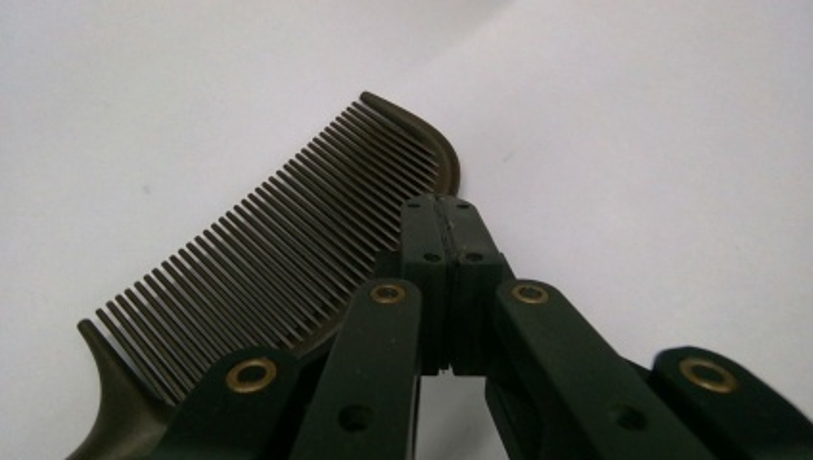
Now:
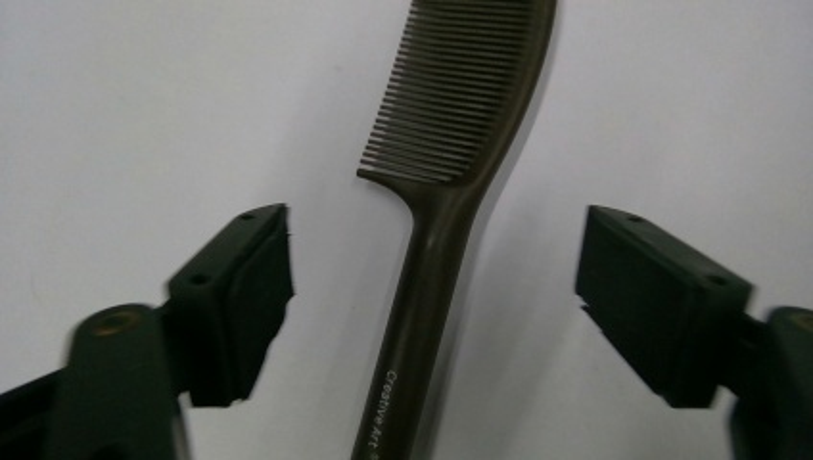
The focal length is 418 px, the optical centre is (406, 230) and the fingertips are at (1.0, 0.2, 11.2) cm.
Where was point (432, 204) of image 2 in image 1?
[123, 426]
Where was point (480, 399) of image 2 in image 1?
out of view
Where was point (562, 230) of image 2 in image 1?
out of view
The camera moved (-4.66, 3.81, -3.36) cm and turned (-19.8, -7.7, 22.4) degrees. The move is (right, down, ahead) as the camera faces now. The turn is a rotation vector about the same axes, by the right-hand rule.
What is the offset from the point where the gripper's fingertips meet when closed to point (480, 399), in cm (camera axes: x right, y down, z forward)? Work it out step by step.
Match in image 1: out of view, so can't triangulate
Depth ≈ 14.5 cm
Right of the camera = (x - centre x) × depth / focal length = (480 - 406) × 14.5 / 418 = 2.6 cm
Down from the camera = (y - centre y) × depth / focal length = (399 - 230) × 14.5 / 418 = 5.9 cm
Offset = (right, down, depth) - fingertips = (2.6, 5.9, 14.5) - (1.0, 0.2, 11.2) = (1.6, 5.7, 3.3) cm
If I closed now, would that point be between the fingertips? no
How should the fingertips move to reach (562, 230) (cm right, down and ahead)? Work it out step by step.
Match in image 1: out of view, so can't triangulate
Depth ≈ 14.0 cm
Right of the camera = (x - centre x) × depth / focal length = (562 - 406) × 14.0 / 418 = 5.2 cm
Down from the camera = (y - centre y) × depth / focal length = (230 - 230) × 14.0 / 418 = 0.0 cm
Offset = (right, down, depth) - fingertips = (5.2, 0.0, 14.0) - (1.0, 0.2, 11.2) = (4.2, -0.2, 2.8) cm
If I closed now, would that point be between the fingertips? no
